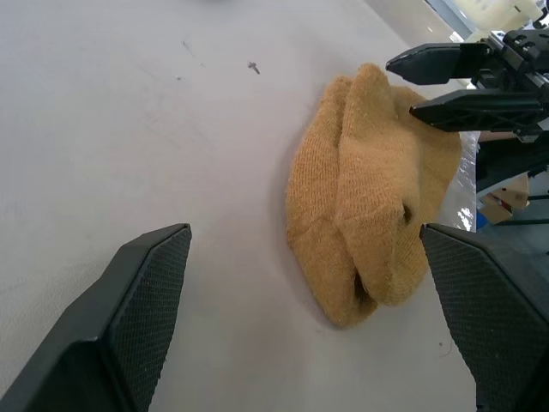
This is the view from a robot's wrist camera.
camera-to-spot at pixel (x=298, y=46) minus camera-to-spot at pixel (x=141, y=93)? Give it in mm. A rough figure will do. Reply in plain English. Seen from the camera, the spot at pixel (x=298, y=46) lies further off than the spot at pixel (x=141, y=93) by about 93 mm.
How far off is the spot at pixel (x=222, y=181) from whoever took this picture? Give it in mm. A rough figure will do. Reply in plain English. The range from the camera to the spot at pixel (x=222, y=181) is 132 mm.
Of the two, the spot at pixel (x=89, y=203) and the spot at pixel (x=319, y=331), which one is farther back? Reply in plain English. Ranking the spot at pixel (x=89, y=203) and the spot at pixel (x=319, y=331) by depth, the farther comes out as the spot at pixel (x=319, y=331).
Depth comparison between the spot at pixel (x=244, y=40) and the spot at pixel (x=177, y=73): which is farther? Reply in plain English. Of the spot at pixel (x=244, y=40) and the spot at pixel (x=177, y=73), the more remote from the camera is the spot at pixel (x=244, y=40).
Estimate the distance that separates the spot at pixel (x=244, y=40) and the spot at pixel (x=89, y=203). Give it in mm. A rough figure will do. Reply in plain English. The distance of the spot at pixel (x=244, y=40) from the spot at pixel (x=89, y=203) is about 138 mm.
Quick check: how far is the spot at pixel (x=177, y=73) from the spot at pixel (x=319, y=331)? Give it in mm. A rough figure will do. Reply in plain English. Straight-line distance, the spot at pixel (x=177, y=73) to the spot at pixel (x=319, y=331): 123 mm.
